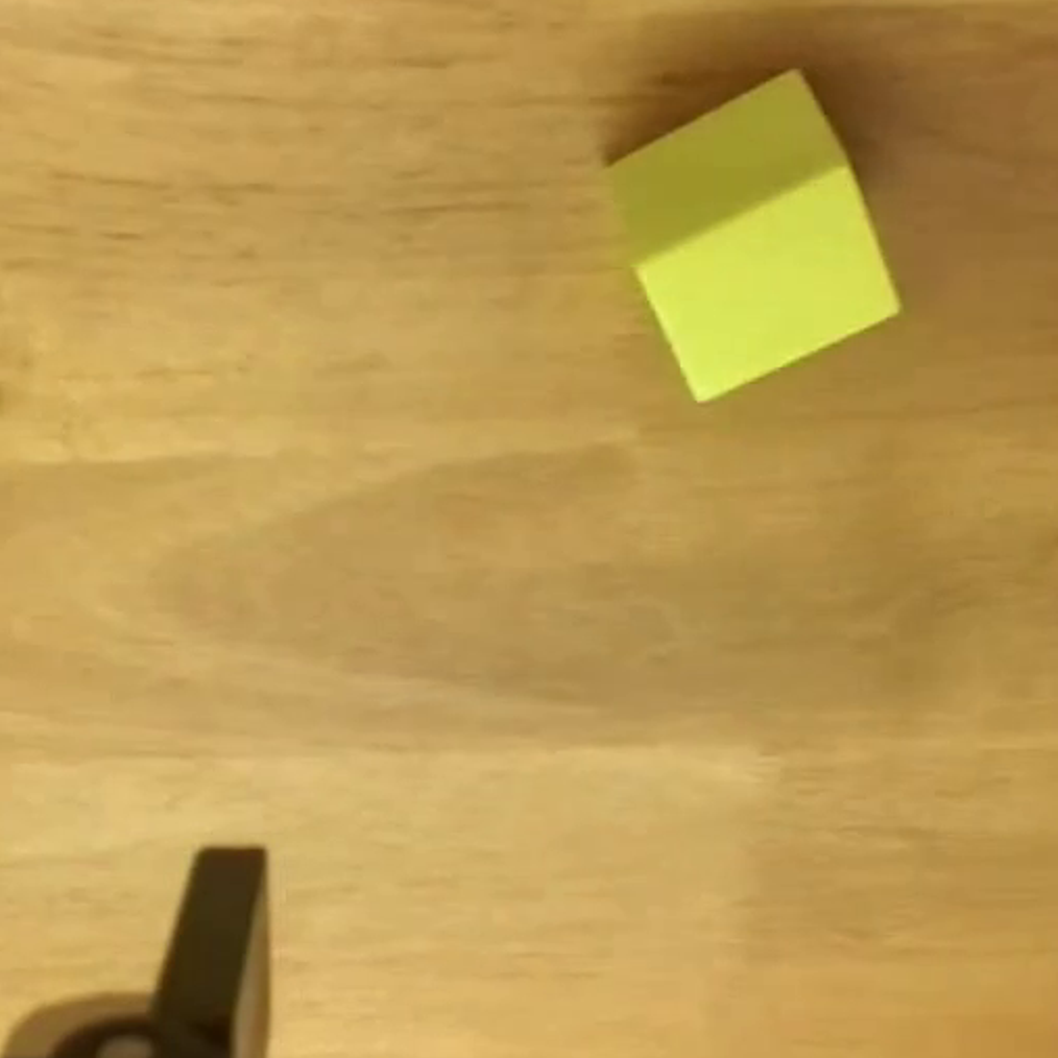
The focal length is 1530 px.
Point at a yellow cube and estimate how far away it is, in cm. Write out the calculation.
Pixel: (756, 251)
Endpoints: (698, 120), (805, 353)
Size in the image = sqrt((805 - 698)^2 + (353 - 120)^2) = 256 px
Actual size: about 4.0 cm
Depth = focal length * actual size / size in the image = 1530 * 4.0 / 256 = 23.9 cm
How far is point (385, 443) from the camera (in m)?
0.28
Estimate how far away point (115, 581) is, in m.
0.30
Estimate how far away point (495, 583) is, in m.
0.30
